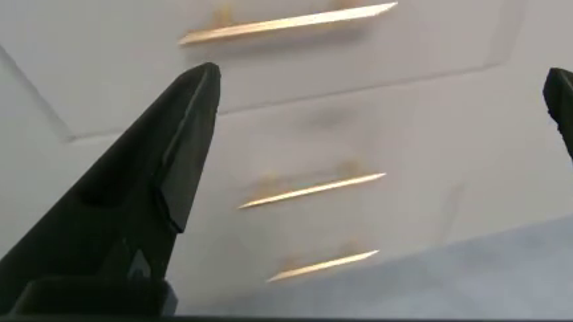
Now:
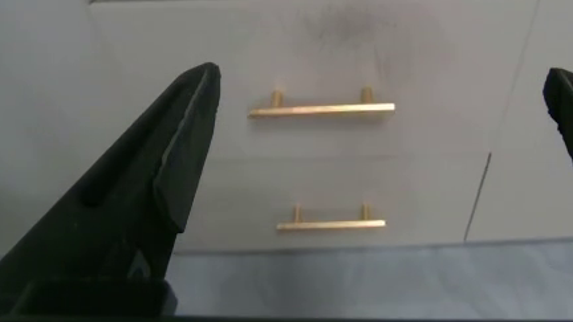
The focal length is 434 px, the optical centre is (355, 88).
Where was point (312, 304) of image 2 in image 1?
out of view
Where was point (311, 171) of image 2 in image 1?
[298, 226]
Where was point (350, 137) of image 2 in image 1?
[333, 195]
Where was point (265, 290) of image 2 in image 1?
out of view
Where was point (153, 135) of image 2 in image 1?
on the gripper
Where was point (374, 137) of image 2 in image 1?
[354, 191]
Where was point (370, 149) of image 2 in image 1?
[351, 200]
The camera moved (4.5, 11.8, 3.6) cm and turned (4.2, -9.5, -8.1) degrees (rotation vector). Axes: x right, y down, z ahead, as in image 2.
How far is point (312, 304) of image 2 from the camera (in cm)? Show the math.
Match in image 1: out of view, so can't triangulate
Estimated depth: about 69.2 cm
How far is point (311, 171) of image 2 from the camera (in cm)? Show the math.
Match in image 1: (298, 226)
Lens distortion: small
Without the rotation = (298, 226) rotated by (-4.2, 9.5, 8.1) degrees = (348, 255)
Disparity in y = 255 - 171 = 84 px
Pixels from centre = 255 - 88 = 167 px
Depth = (focal length * move down - pixels from centre * move ahead) / disparity = (434 * 11.8 - 167 * 3.6) / 84 = (5121.2 - 601.2) / 84 = 4520 / 84 = 53.8 cm
